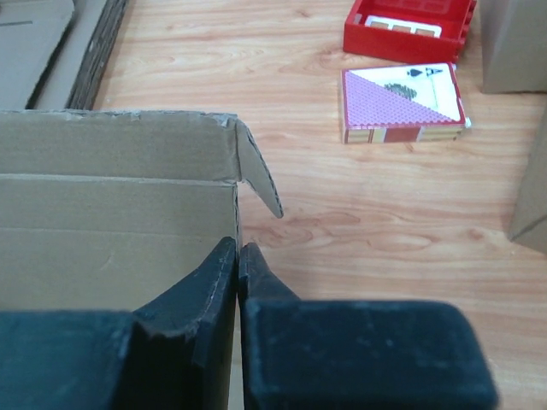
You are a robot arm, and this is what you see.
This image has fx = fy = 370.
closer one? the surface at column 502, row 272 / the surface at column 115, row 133 The surface at column 115, row 133
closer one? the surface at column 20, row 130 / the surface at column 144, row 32 The surface at column 20, row 130
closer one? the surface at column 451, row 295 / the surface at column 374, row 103 The surface at column 451, row 295
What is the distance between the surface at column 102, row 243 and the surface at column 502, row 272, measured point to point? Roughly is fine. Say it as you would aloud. Twenty-five centimetres
